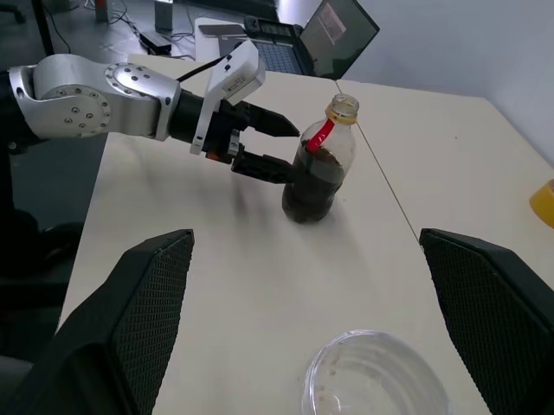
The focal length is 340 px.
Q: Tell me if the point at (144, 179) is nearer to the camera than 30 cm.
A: No.
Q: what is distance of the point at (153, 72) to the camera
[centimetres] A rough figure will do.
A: 31 cm.
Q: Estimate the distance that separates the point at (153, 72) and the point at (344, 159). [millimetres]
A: 198 mm.
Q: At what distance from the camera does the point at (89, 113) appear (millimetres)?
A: 285 mm.
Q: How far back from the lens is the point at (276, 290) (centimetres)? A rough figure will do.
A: 33 cm.
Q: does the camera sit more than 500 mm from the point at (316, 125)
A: No.
